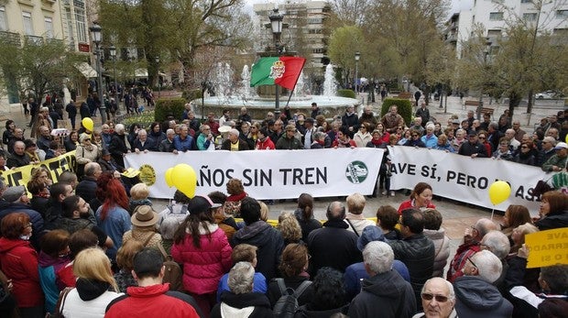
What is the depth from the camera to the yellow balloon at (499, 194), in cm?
570.3
